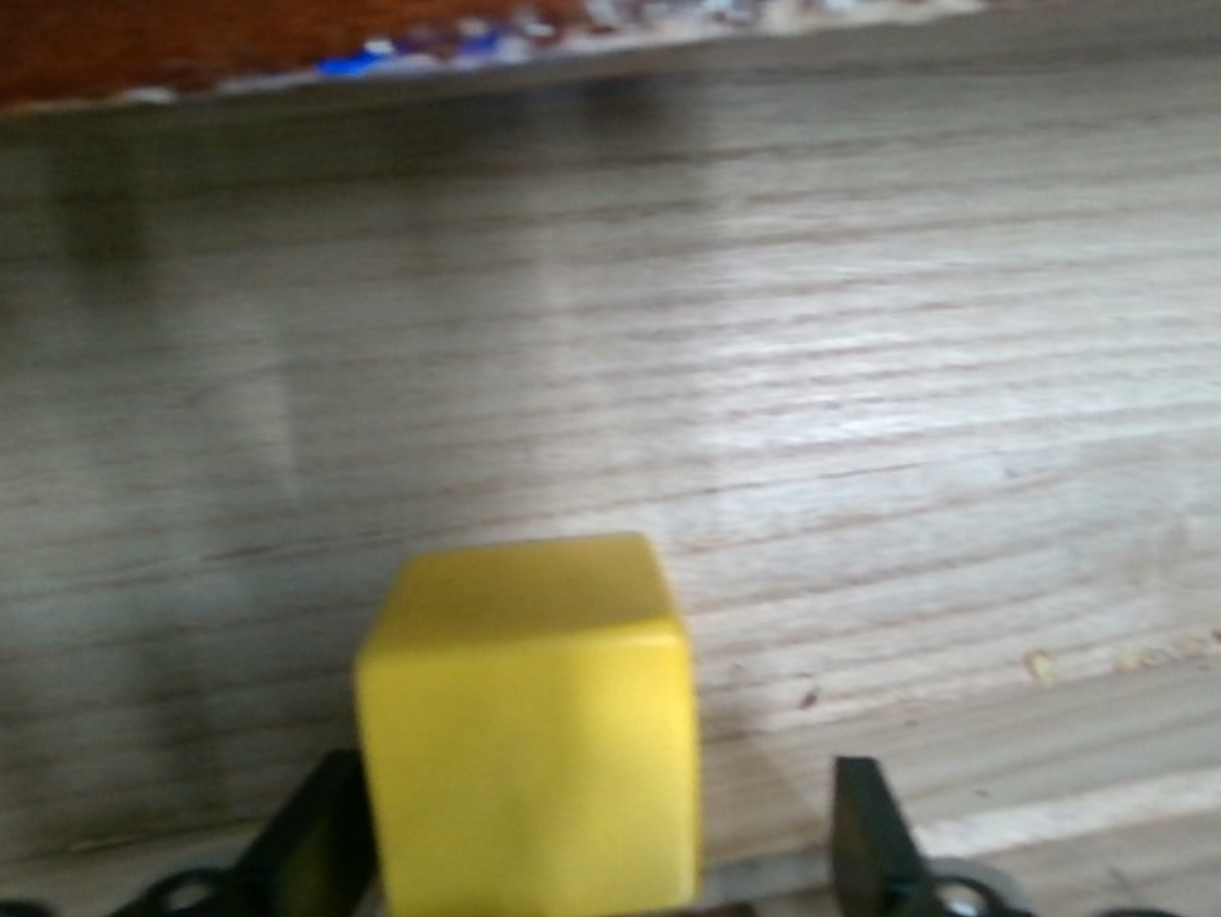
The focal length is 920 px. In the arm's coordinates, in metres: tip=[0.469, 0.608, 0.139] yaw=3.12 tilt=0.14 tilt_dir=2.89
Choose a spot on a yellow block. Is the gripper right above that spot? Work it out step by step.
Yellow block: pixel (531, 731)
Where the gripper would land: (610, 790)
Error right in the picture ≈ -0.013 m
Error up in the picture ≈ 0.025 m
Picture right, in the arm's axes = (cos(yaw), sin(yaw)) = (cos(3.12), sin(3.12)) = (-1.000, 0.022)
Picture up, in the arm's axes = (-sin(yaw), cos(yaw)) = (-0.022, -1.000)
Move = error right × picture right + error up × picture up = -0.013 × (-1.000, 0.022) + 0.025 × (-0.022, -1.000) = (0.012, -0.025) m
New position = tip + move = (0.469, 0.608) + (0.012, -0.025) = (0.481, 0.583) m
Distance to move = √(0.012² + (-0.025)²) = 0.028 m
Lined up (within 0.02 m)? 0.028 ≥ 0.02, so no
